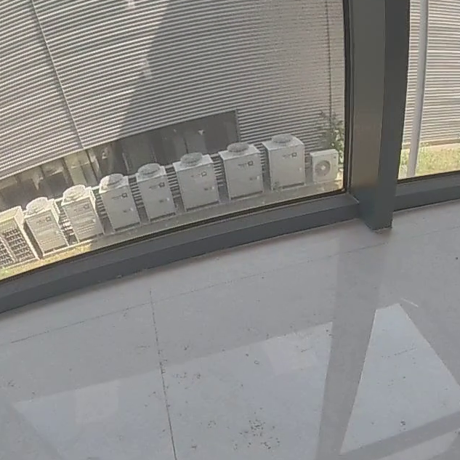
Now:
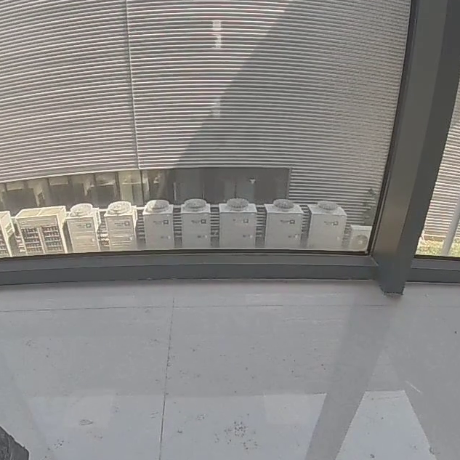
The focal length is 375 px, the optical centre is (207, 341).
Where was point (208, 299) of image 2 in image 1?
[186, 283]
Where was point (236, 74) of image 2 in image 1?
[157, 28]
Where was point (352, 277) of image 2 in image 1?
[335, 222]
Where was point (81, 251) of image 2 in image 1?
[39, 265]
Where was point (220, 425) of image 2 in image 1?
[234, 426]
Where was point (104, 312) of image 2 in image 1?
[80, 326]
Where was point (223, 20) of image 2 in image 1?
out of view
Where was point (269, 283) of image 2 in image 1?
[247, 248]
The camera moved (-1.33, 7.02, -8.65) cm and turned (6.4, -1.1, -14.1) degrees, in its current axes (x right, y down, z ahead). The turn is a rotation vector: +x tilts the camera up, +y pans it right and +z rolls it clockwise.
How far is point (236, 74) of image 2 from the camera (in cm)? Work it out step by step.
In image 1: (157, 28)
Lens distortion: too large to triangulate
Estimated depth ~ 84.0 cm
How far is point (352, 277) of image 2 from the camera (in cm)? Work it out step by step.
In image 1: (335, 222)
Lens distortion: too large to triangulate
Estimated depth ~ 115.5 cm
